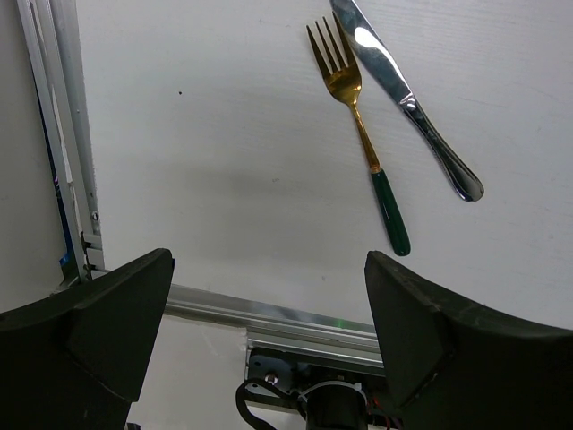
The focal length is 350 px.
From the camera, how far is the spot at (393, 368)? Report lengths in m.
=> 0.110
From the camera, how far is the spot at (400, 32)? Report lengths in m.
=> 0.221
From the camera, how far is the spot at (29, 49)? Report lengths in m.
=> 0.296
